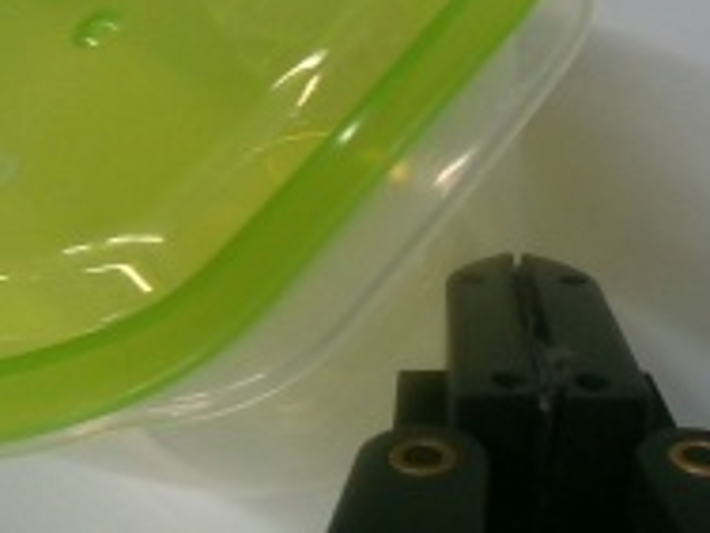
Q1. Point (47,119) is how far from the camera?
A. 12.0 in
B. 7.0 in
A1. B. 7.0 in

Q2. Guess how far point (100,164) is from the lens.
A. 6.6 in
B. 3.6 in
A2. A. 6.6 in

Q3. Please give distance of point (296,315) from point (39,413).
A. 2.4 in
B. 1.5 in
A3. B. 1.5 in

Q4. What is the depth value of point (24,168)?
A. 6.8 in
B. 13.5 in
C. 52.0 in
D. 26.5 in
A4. A. 6.8 in

